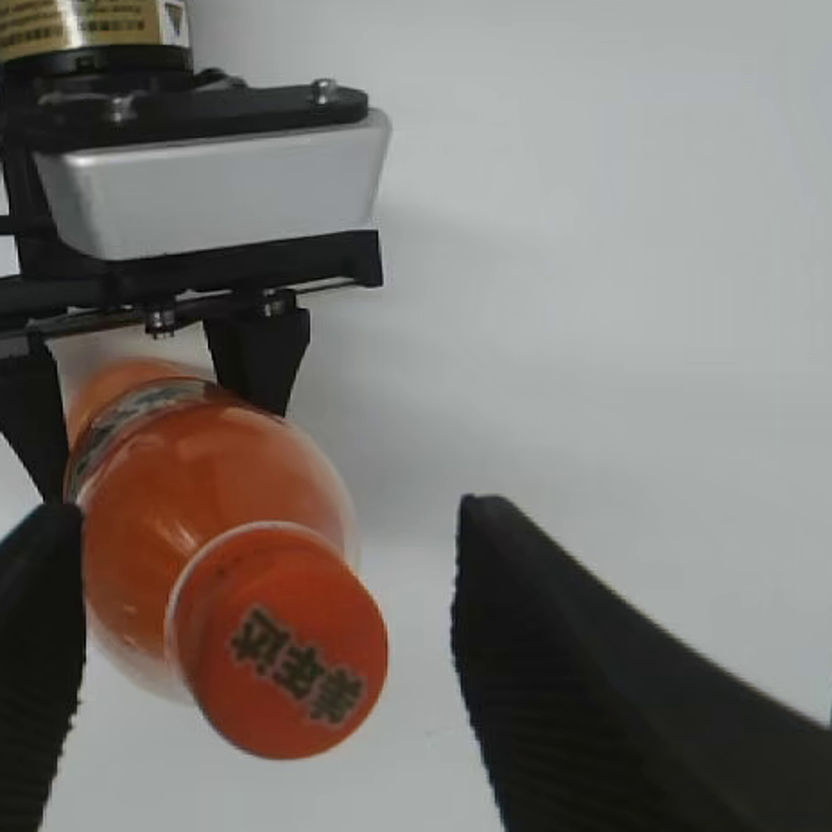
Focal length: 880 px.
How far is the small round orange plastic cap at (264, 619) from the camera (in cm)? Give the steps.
True size ≈ 3.2 cm
Opposite edges: (216, 547), (343, 738)
Apparent size = √((343 - 216)² + (738 - 547)²) = 229 px
Depth = focal length · true size / apparent size = 880 · 3.2 / 229 = 12.3 cm
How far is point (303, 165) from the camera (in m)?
0.185
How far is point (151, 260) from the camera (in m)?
0.227
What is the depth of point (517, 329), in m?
0.383
